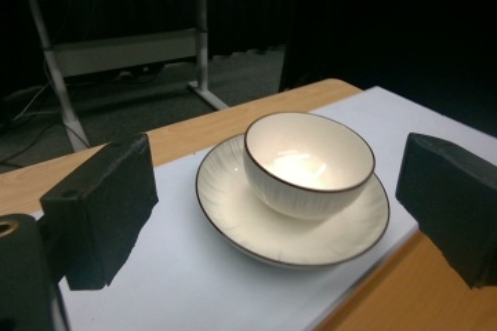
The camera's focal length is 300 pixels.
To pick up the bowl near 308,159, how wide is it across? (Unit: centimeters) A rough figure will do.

about 11 cm

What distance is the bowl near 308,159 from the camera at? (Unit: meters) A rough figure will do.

about 0.32 m

